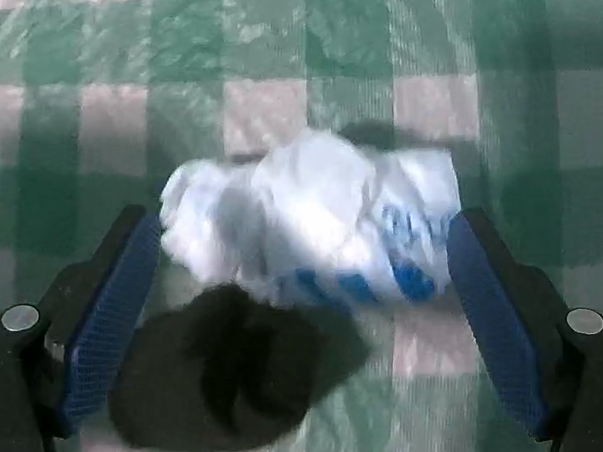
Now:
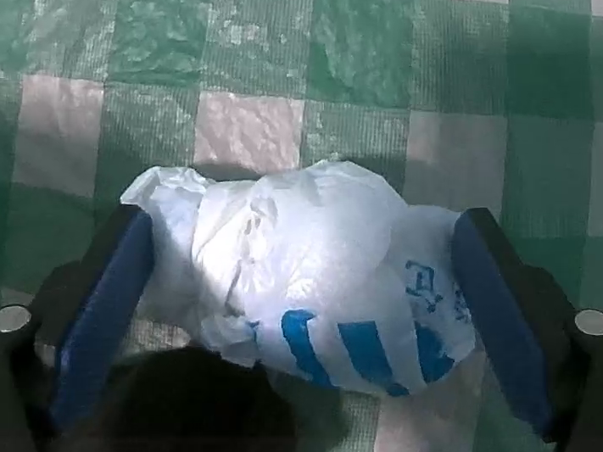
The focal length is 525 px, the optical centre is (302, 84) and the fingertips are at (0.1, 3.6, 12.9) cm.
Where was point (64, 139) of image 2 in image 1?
[118, 132]
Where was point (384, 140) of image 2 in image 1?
[376, 103]
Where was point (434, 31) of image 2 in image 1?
[407, 10]
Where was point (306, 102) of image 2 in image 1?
[309, 80]
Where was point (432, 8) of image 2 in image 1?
out of view
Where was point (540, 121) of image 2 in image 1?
[507, 73]
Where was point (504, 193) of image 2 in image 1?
[480, 138]
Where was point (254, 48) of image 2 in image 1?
[262, 42]
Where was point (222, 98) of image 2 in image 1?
[242, 85]
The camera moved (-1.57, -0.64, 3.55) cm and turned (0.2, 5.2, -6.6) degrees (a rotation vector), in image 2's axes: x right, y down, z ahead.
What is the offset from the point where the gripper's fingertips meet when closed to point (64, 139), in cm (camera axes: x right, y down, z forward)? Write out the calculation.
In image 1: (118, 132)
Lens distortion: too large to triangulate
Depth by eye ≈ 14.9 cm
Right of the camera ≈ -7.3 cm
Down from the camera ≈ 1.7 cm
From the fingertips = (right, down, depth) − fingertips = (-7.3, 1.7, 14.9) − (0.1, 3.6, 12.9) = (-7.4, -1.9, 2.0) cm
Between the fingers? no
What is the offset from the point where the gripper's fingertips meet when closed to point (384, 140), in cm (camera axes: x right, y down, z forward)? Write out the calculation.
In image 1: (376, 103)
Lens distortion: small
With the camera's turn undone = (376, 103) rotated by (-0.2, -5.2, 6.6) degrees = (325, 110)
Disparity in x = 325 − 384 = -59 px
Pixels from centre = 325 − 302 = 23 px
Depth = (focal length × move right − pixels from centre × move ahead) ÷ disparity = (525 × (-1.57) − 23 × 3.55) ÷ (-59) = (-824.25 − 81.65) ÷ (-59) = -905.9 ÷ (-59) = 15.4 cm
Right of the camera = (x − centre x) × depth ÷ focal length = (384 − 302) × 15.4 ÷ 525 = 2.4 cm
Down from the camera = (y − centre y) × depth ÷ focal length = (140 − 84) × 15.4 ÷ 525 = 1.6 cm
From the fingertips = (right, down, depth) − fingertips = (2.4, 1.6, 15.4) − (0.1, 3.6, 12.9) = (2.3, -2.0, 2.5) cm
Between the fingers? no
